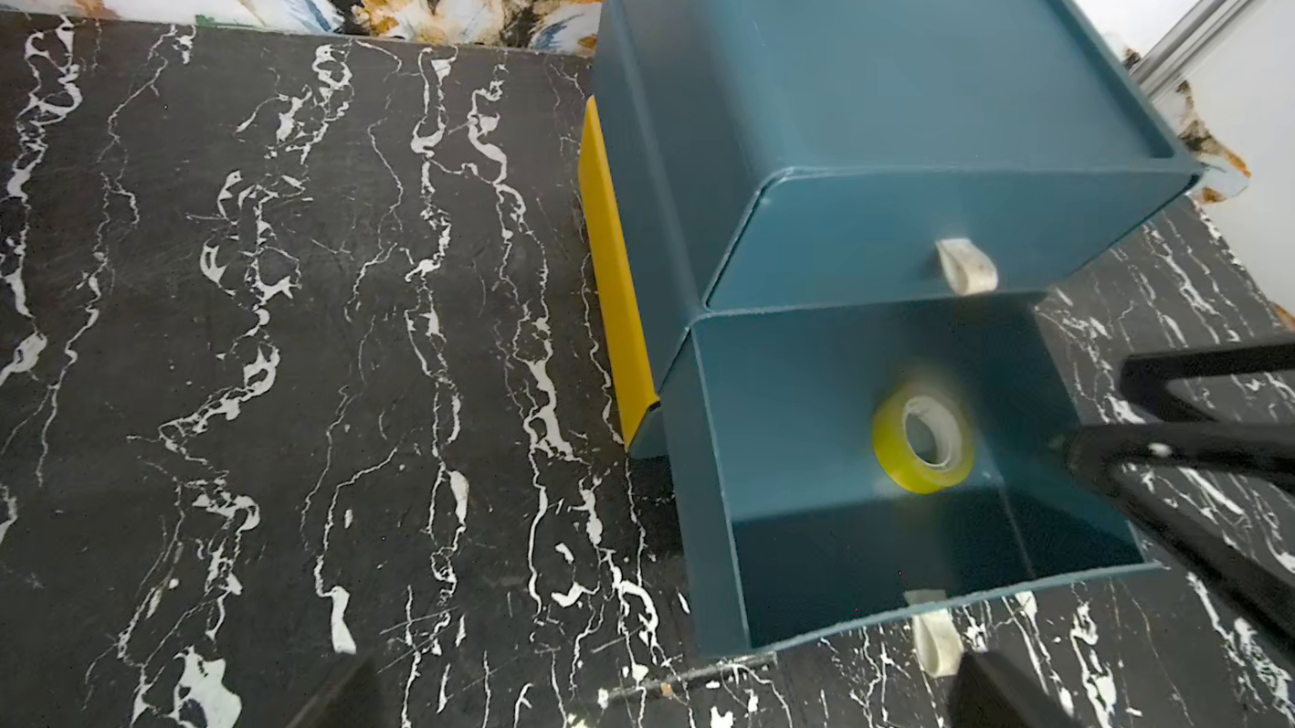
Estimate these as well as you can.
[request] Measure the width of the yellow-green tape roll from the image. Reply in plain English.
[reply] It's about 5.2 centimeters across.
